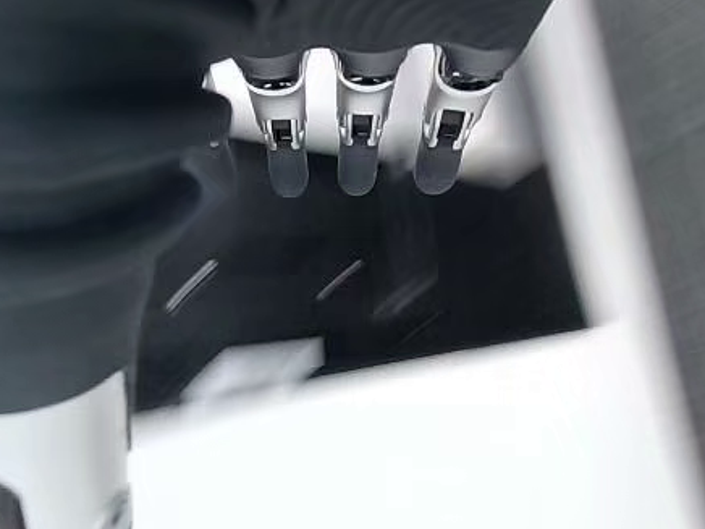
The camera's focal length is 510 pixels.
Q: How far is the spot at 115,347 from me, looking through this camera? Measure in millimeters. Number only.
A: 66
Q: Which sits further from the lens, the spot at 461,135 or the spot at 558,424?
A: spot at 558,424
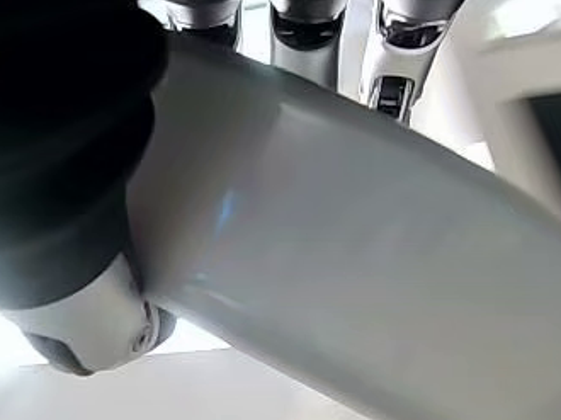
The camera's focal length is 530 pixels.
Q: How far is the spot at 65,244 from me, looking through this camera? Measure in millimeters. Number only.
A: 72
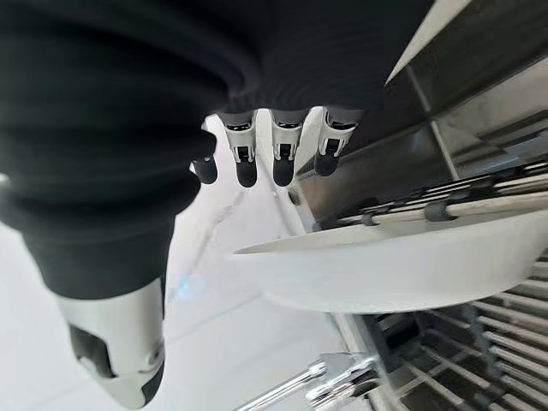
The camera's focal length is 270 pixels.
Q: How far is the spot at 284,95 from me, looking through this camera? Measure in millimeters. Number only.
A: 85
